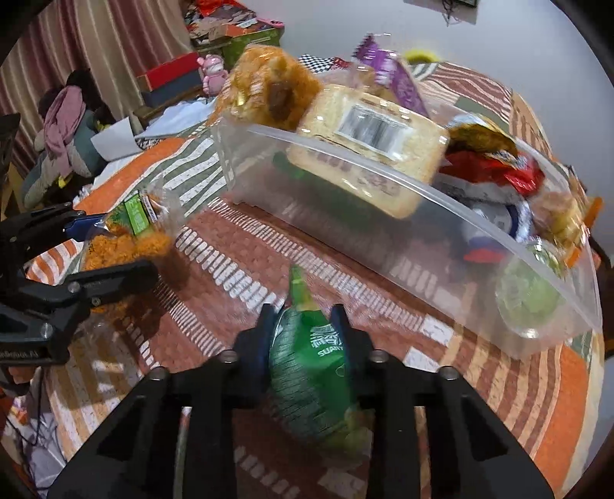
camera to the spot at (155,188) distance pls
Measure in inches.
5.0 in.
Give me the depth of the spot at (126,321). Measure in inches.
5.0 in.
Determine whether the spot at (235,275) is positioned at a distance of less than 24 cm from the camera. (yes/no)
Yes.
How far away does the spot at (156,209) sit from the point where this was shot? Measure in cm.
11.8 cm.
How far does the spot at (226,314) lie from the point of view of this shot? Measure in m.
0.126 m.
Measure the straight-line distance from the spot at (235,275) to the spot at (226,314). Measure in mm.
25 mm.
